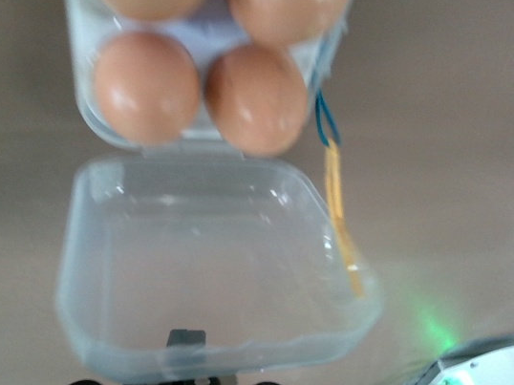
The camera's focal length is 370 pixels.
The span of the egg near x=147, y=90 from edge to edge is 4.0 cm.
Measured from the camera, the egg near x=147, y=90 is 13.2 cm away.
